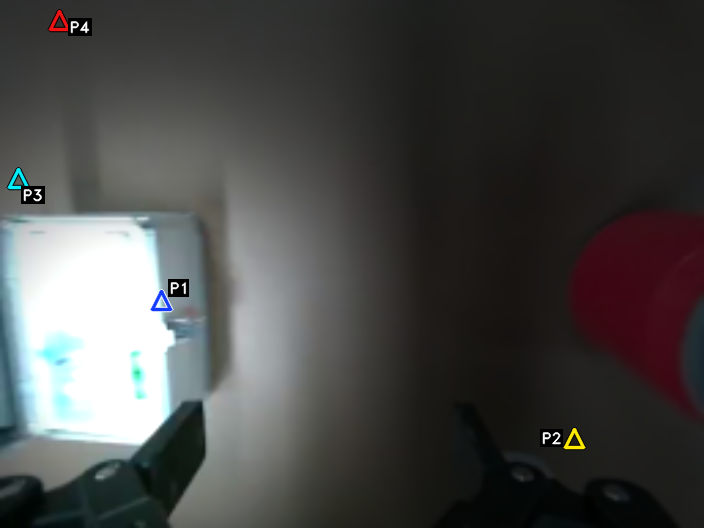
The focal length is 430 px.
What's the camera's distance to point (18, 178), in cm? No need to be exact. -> I'd say 57 centimeters.
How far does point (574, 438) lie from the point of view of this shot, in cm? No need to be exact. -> The camera is 55 centimeters from point (574, 438).
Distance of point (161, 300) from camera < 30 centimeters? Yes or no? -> no
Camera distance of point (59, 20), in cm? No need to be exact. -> It's about 53 centimeters away.
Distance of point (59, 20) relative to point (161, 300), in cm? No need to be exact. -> Somewhere around 38 centimeters.
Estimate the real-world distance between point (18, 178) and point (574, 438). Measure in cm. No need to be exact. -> Estimated: 81 centimeters.
